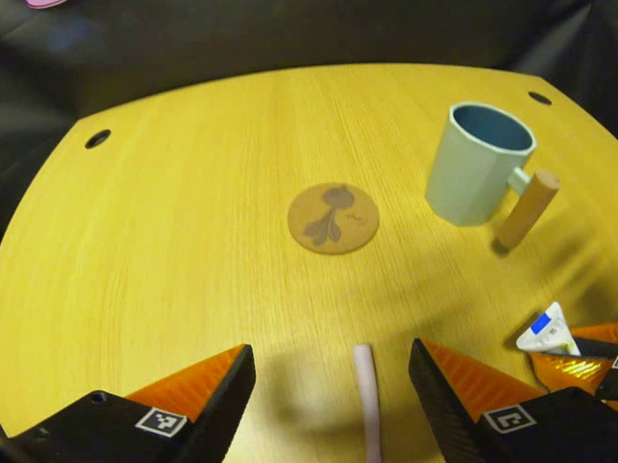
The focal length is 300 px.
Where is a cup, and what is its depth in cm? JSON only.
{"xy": [494, 139], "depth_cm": 24.6}
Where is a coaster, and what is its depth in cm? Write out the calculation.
Position in the image: (332, 209)
Edges: (287, 218), (378, 218)
Span in the image = 378 - 287 = 91 px
Physical span: about 8.3 cm
Distance from the camera = focal length * physical span / span in the image = 300 * 8.3 / 91 = 27.4 cm
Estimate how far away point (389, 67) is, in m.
0.507
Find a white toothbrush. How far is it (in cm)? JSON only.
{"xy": [361, 354], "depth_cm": 19.1}
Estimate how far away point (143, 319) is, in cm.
20.9
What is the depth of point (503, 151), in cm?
18.6
